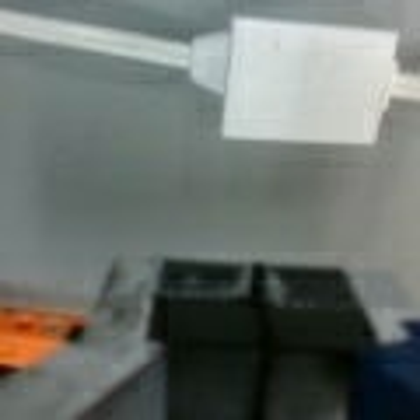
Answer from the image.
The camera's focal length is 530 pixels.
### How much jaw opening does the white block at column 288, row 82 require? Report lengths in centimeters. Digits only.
2.9

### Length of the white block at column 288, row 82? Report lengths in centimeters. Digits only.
4.5

